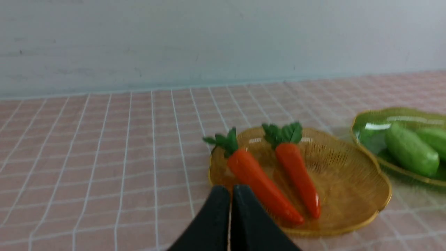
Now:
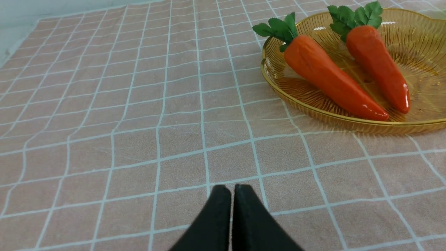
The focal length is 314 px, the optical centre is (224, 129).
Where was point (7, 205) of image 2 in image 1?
out of view
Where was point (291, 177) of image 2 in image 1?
hidden
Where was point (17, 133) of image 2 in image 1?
out of view
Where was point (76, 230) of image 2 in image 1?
out of view
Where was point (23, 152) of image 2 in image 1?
out of view
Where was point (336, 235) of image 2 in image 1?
out of view
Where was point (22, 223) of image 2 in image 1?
out of view
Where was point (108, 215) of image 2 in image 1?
out of view
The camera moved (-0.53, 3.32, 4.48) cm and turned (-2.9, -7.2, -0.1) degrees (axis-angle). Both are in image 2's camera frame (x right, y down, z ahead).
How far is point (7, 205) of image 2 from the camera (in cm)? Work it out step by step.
Same point in image 1: out of view, so can't triangulate
Estimated depth ~ 29.4 cm
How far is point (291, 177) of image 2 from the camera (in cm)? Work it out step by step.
Same point in image 1: hidden, so can't triangulate
Estimated depth ~ 28.0 cm
